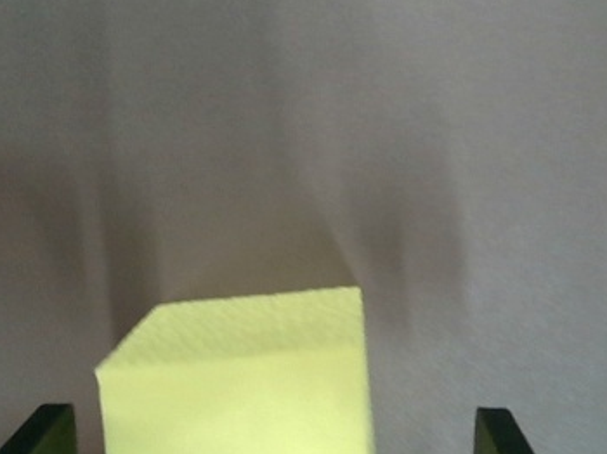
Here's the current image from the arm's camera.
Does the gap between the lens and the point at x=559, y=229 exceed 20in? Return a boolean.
False

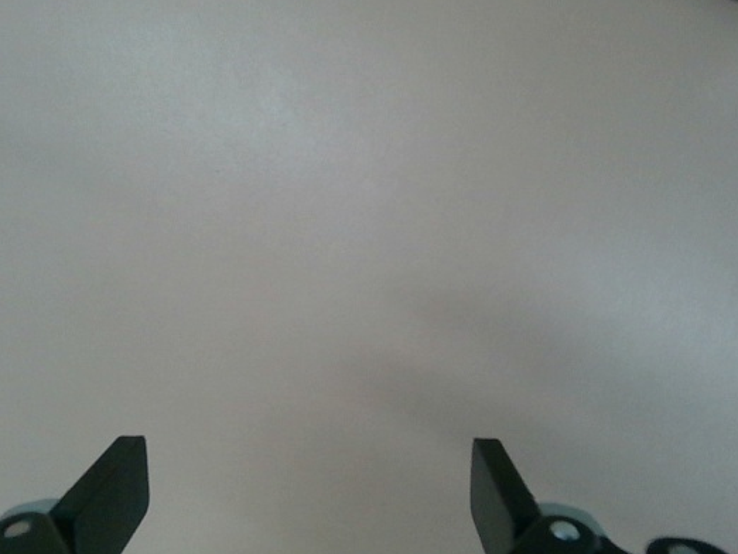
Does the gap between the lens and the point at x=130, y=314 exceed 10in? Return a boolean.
True

